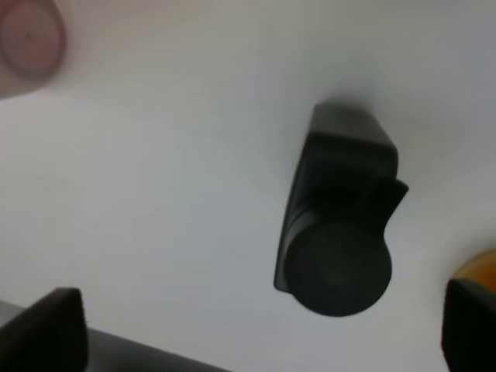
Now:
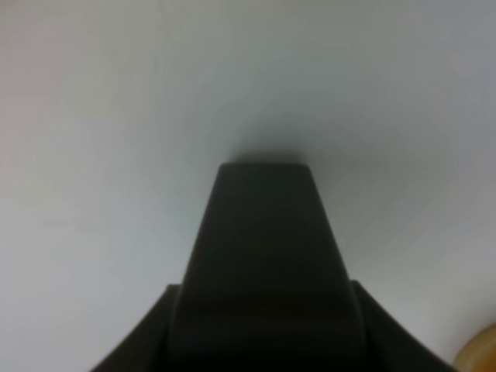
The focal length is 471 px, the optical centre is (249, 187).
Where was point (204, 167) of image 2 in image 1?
[287, 109]
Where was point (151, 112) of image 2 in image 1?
[259, 67]
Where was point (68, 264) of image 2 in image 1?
[185, 165]
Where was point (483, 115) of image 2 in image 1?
[484, 99]
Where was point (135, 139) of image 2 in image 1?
[245, 84]
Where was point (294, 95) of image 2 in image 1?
[356, 68]
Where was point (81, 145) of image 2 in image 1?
[210, 83]
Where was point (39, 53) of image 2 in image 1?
[196, 19]
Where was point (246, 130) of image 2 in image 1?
[320, 88]
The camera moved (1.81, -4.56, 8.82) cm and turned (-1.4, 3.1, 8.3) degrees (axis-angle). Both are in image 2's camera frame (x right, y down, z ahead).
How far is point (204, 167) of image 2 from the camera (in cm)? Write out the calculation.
In image 1: (287, 109)
Lens distortion: small
Corrected for the turn = (287, 109) rotated by (1.4, -3.1, -8.3) degrees = (249, 95)
Parallax in y = 95 - 167 = -72 px
Pixels from centre = 95 - 187 = -92 px
Depth = (focal length * move down - pixels from centre * move ahead) / parallax = (471 * (-4.56) - (-92) * 8.82) / (-72) = (-2147.76 - (-811.44)) / (-72) = -1336.32 / (-72) = 18.6 cm
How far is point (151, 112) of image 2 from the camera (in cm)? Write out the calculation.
In image 1: (259, 67)
Lens distortion: small
Corrected for the turn = (259, 67) rotated by (1.4, -3.1, -8.3) degrees = (215, 56)
Parallax in x = 215 - 151 = 64 px
Pixels from centre = 215 - 249 = -34 px
Depth = (focal length * move right - pixels from centre * move ahead) / parallax = (471 * 1.81 - (-34) * 8.82) / 64 = (852.51 - (-299.88)) / 64 = 1152.39 / 64 = 18.0 cm
